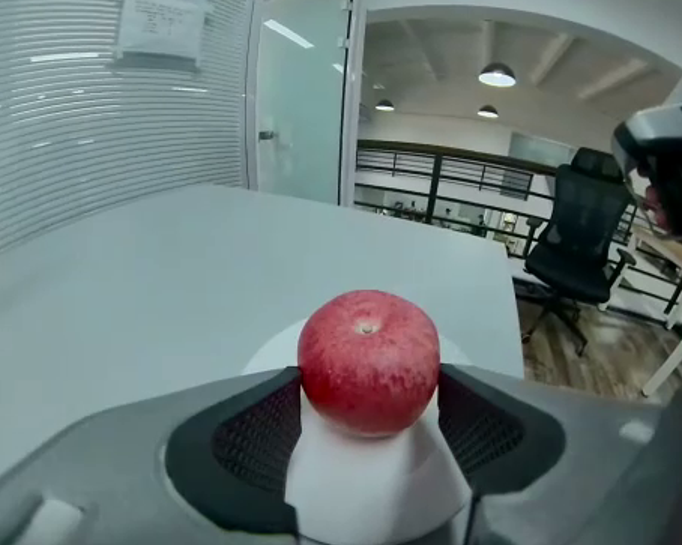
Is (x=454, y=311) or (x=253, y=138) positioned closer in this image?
(x=454, y=311)

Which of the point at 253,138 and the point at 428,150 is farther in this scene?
the point at 428,150

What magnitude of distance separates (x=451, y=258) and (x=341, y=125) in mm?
1821

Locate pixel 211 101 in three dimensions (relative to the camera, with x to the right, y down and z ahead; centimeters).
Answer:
(-56.0, -68.2, 74.3)

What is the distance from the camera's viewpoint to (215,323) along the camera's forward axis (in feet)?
0.634

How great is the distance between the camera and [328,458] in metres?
0.096

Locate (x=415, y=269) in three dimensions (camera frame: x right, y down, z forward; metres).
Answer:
(0.095, -0.003, 0.279)

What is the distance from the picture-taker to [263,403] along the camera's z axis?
6.9cm

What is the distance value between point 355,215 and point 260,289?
0.299 m

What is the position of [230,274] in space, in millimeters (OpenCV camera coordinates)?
(-132, 3, 265)

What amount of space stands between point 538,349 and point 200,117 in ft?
6.643

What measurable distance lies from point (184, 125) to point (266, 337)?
0.970 m

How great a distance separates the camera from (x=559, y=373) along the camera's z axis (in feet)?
2.711

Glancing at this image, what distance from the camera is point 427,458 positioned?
91 millimetres

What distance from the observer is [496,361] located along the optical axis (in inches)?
5.92

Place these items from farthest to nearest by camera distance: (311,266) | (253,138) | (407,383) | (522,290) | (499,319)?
(522,290)
(253,138)
(311,266)
(499,319)
(407,383)

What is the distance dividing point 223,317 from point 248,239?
18.2cm

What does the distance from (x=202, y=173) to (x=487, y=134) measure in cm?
491.2

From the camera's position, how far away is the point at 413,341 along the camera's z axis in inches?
3.36

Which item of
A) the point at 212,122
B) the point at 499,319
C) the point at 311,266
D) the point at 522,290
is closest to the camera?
the point at 499,319

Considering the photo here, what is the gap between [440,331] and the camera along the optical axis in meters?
0.185

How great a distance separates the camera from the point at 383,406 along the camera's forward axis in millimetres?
79

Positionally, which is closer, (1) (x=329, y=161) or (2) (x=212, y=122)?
(2) (x=212, y=122)
